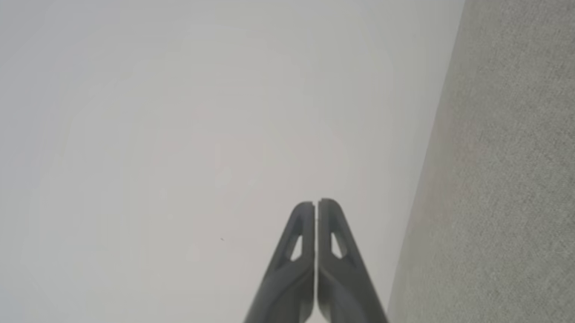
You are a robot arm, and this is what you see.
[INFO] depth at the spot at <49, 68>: 0.508 m
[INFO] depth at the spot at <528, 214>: 0.211 m
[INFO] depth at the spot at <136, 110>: 0.541 m
